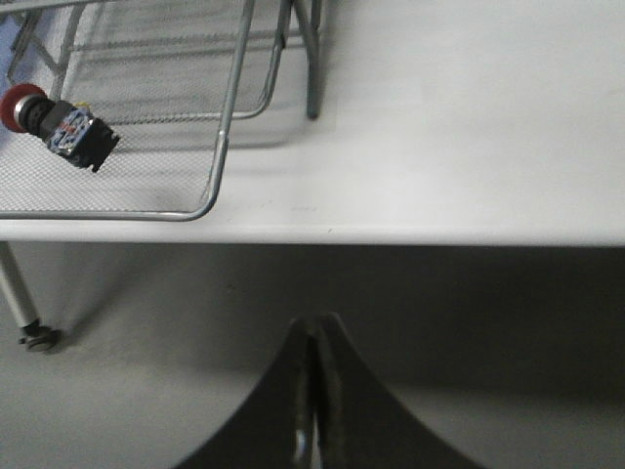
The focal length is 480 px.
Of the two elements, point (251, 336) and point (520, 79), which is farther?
point (251, 336)

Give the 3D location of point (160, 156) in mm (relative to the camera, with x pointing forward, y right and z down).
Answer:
(460, -142, -63)

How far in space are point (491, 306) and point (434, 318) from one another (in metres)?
0.125

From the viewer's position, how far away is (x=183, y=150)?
457 mm

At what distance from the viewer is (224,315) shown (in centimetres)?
122.0

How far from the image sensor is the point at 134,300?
1310 mm

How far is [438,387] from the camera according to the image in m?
1.013

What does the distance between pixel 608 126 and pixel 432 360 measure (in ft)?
2.510

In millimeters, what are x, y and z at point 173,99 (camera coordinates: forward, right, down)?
(477, -134, -122)

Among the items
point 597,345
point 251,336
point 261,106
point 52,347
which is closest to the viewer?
point 261,106

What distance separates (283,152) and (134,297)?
1028mm

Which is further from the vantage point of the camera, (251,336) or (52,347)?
(52,347)

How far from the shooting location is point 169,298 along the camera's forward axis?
1.282 m

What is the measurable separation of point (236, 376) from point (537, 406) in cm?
65.2

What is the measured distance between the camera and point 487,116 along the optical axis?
1.295ft

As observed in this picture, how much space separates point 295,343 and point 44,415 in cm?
142.1

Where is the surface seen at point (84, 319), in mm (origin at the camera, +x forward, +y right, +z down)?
(1329, -617, 265)

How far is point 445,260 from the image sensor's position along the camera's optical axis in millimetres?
1088

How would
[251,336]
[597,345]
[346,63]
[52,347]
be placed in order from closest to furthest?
[346,63] < [597,345] < [251,336] < [52,347]

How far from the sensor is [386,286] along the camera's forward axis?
3.698 feet

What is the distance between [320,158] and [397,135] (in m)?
0.068

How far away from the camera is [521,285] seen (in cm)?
105.3

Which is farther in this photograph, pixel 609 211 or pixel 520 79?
pixel 520 79
